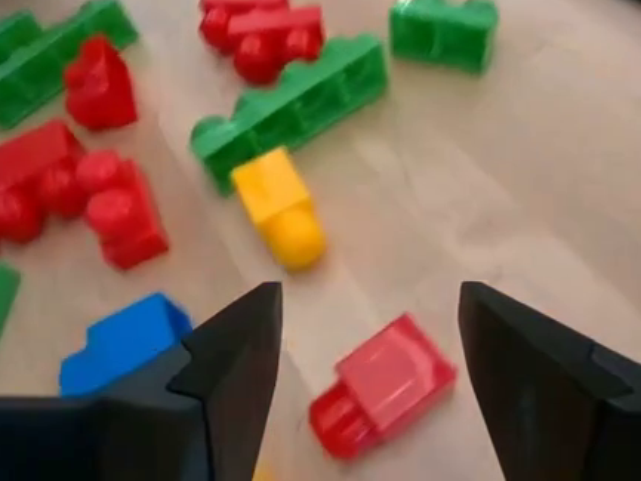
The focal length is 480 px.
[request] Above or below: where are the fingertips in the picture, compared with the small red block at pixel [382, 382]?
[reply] above
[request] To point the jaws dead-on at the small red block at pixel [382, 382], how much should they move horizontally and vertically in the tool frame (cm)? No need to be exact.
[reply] 1 right and 7 down
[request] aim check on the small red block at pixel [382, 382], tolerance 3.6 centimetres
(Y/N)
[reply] N
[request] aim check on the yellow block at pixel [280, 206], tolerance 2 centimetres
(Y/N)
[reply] N
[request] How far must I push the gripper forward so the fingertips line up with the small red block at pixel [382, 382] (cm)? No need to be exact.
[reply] 5
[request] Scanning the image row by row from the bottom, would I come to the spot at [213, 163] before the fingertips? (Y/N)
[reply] N
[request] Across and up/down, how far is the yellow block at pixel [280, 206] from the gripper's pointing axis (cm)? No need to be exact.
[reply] 3 left and 2 down
